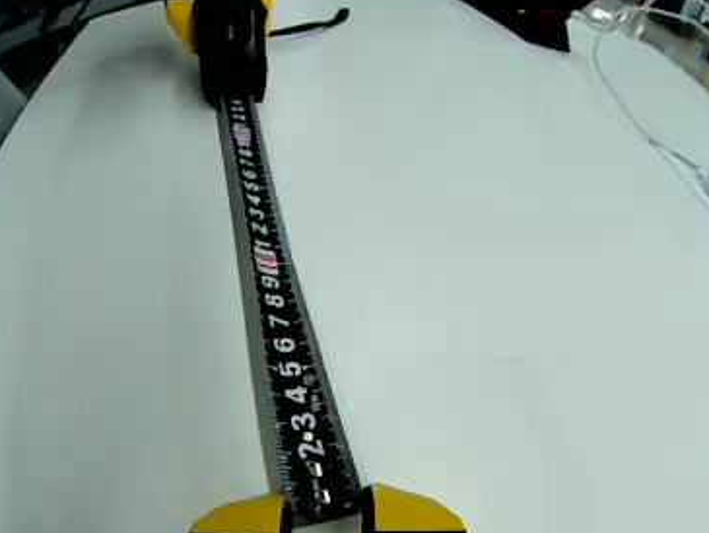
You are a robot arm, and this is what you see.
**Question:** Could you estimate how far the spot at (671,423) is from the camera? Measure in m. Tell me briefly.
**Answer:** The spot at (671,423) sits 0.151 meters from the camera.

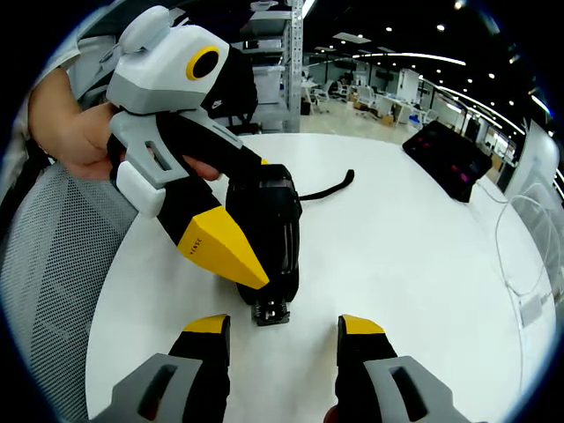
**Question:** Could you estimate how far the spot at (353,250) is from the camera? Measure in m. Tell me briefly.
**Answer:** The spot at (353,250) sits 0.181 meters from the camera.

